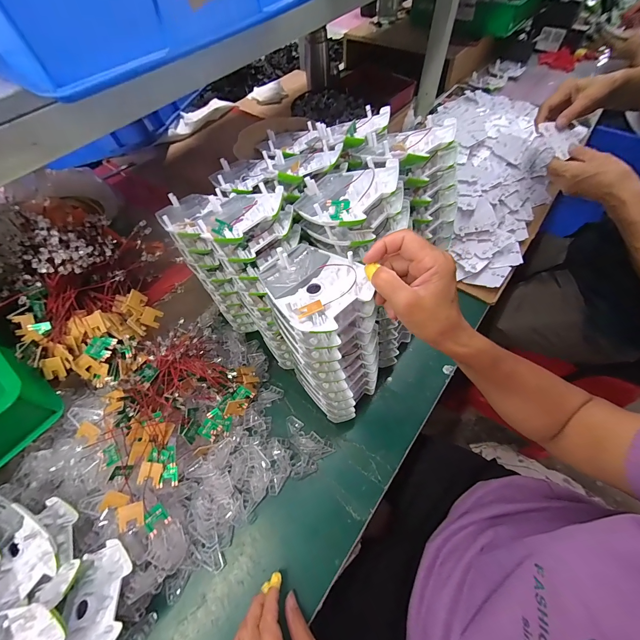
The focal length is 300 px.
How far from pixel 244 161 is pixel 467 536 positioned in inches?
25.70

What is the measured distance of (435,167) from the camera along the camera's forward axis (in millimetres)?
374

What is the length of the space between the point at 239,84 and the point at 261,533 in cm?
125.7

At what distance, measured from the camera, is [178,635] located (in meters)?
0.348

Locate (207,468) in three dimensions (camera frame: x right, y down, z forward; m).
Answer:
(-0.149, 0.195, 0.402)

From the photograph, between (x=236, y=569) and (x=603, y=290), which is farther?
(x=603, y=290)

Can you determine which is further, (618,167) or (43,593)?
(618,167)

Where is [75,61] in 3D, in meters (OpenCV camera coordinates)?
(-0.194, -0.205, 0.242)

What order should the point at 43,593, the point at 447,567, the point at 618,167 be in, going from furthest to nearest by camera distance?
the point at 618,167
the point at 447,567
the point at 43,593

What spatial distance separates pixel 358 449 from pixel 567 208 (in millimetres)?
888

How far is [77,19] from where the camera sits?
0.232 meters

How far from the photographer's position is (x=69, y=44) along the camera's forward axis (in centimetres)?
23.4

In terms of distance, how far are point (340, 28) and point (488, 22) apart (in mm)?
801

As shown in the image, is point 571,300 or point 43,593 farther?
point 571,300

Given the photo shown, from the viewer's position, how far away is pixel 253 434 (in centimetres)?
44.4

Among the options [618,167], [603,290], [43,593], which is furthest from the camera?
[603,290]

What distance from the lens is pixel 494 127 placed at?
30.02 inches

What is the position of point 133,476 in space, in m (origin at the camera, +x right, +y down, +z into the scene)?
(-0.225, 0.189, 0.368)

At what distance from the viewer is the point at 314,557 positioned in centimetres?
38.6

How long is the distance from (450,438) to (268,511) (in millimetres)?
903

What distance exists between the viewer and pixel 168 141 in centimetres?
73.1

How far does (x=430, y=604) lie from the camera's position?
0.398m

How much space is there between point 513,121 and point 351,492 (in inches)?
37.43
